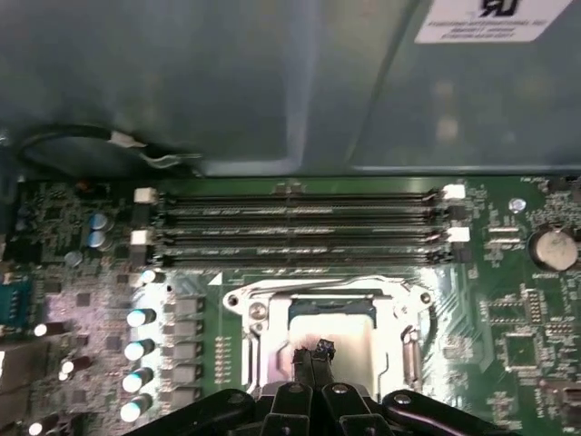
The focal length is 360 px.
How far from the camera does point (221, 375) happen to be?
0.173m

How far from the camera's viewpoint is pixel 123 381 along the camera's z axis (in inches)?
6.50

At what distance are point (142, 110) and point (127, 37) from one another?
0.040 metres

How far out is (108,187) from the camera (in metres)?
0.191

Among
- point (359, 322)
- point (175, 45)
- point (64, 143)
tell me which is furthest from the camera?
point (359, 322)

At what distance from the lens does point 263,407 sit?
104 mm

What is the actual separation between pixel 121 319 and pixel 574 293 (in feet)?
0.751

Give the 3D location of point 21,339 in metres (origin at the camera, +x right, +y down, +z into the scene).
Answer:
(-0.131, 0.057, 0.173)

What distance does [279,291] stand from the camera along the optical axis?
177 mm

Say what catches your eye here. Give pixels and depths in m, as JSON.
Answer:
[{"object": "coin battery", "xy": [552, 247], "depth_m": 0.179}, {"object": "cpu", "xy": [350, 334], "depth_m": 0.169}]

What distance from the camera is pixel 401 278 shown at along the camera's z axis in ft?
0.585

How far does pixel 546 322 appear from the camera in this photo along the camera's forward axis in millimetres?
178

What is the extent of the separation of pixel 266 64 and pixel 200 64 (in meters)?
0.019

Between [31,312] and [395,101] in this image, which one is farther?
[31,312]

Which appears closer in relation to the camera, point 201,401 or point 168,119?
point 201,401

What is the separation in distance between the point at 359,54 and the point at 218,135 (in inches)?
2.88

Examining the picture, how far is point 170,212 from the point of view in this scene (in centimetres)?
18.4

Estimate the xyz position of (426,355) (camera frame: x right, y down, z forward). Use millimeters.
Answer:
(67, 65, 175)
